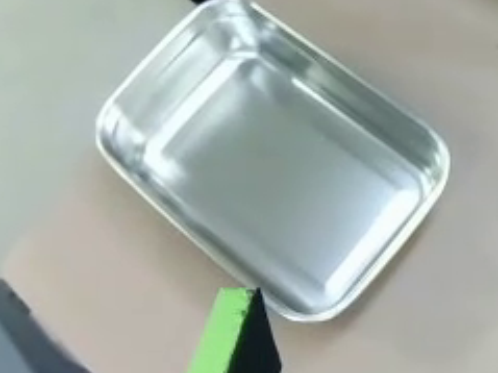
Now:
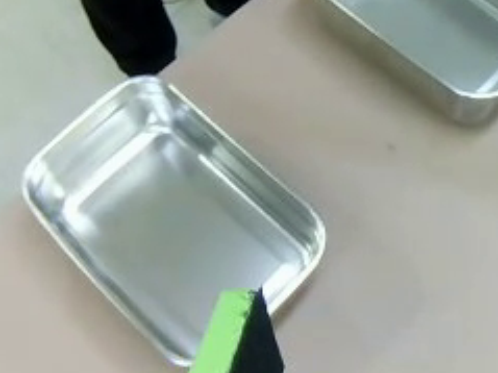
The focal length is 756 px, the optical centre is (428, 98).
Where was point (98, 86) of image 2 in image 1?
[170, 19]
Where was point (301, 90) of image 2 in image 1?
out of view
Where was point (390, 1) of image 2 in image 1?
out of view
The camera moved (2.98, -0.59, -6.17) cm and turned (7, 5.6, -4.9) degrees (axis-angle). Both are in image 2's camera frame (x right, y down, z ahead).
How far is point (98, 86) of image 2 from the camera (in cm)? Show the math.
Same point in image 1: (170, 19)
Lens distortion: too large to triangulate
Depth ≈ 158.5 cm
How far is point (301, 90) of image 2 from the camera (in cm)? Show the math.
Same point in image 1: out of view, so can't triangulate
Depth ≈ 56.7 cm
